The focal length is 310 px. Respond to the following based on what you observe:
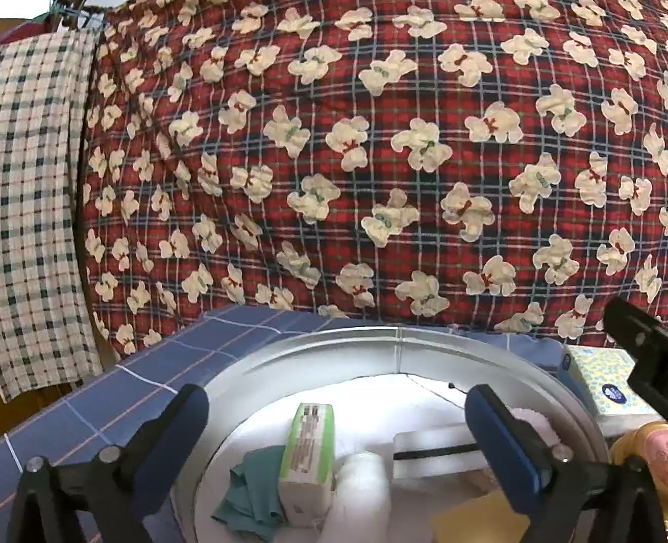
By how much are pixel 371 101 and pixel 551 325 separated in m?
0.409

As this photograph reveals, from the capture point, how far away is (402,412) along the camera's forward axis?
252 millimetres

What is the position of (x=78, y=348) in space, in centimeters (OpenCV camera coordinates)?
(-68.9, 18.7, 61.3)

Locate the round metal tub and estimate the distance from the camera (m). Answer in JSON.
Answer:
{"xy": [447, 345], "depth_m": 0.273}

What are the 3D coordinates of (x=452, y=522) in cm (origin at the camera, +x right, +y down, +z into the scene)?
(5.8, 11.8, 10.5)

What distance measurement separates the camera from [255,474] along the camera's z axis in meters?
0.161

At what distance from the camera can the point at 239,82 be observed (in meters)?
0.421

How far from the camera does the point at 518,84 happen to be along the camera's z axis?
0.302m

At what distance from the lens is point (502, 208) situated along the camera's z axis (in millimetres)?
356

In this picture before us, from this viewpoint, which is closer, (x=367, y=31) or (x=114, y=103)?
(x=367, y=31)

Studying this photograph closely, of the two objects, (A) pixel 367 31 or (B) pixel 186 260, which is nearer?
(A) pixel 367 31

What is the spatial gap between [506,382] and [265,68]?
1.689 ft

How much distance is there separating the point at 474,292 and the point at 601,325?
9.38 inches

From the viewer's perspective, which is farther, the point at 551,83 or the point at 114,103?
the point at 114,103

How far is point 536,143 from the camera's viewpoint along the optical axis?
12.41 inches

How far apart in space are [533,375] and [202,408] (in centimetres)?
23.4

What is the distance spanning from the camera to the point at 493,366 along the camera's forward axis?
0.240m

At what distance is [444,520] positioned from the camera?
108mm
